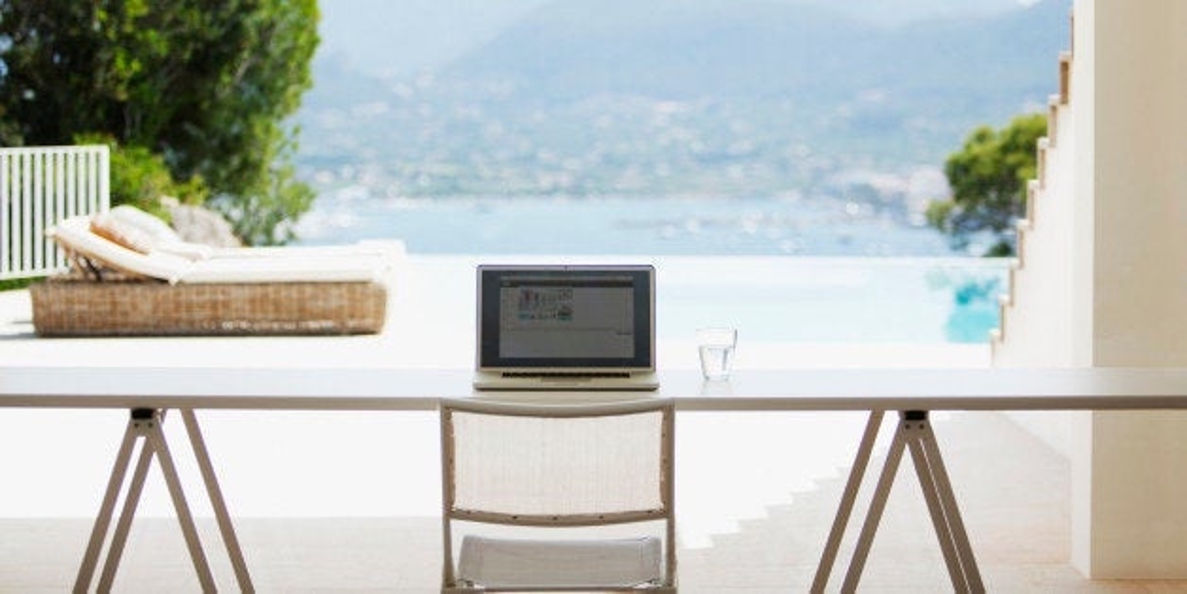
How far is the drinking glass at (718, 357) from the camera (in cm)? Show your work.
Endpoints: (717, 327), (717, 380)
True size ~ 10.6 cm
Size in pixels = 380 - 327 = 53 px
Focal length ~ 1660 px
Distance = focal length * true size / size in pixels = 1660 * 10.6 / 53 = 332.0 cm
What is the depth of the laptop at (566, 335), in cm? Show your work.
Endpoints: (476, 327), (655, 327)
True size ~ 35.9 cm
Size in pixels = 655 - 476 = 179 px
Distance = focal length * true size / size in pixels = 1660 * 35.9 / 179 = 332.9 cm
